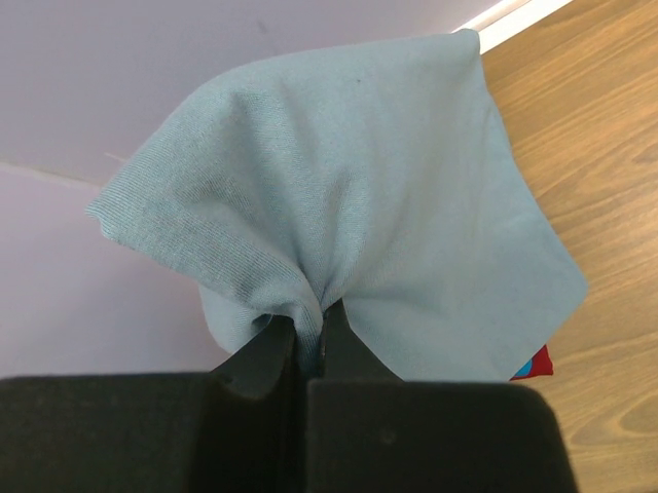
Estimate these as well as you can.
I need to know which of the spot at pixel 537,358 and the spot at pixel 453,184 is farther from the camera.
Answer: the spot at pixel 537,358
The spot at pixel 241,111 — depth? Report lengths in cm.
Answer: 11.8 centimetres
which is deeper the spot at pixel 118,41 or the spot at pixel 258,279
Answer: the spot at pixel 118,41
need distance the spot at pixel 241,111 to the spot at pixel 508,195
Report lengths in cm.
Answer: 19.4 centimetres
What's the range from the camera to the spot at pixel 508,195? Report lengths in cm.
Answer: 25.4 centimetres
